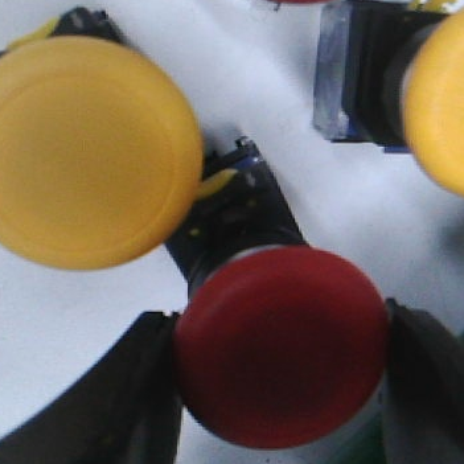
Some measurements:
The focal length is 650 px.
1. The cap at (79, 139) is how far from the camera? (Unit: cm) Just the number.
10.3
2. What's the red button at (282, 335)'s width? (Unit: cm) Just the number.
3.9
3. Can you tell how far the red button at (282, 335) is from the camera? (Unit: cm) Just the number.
11.4
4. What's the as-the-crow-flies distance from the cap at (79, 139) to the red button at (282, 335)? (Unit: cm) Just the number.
4.7
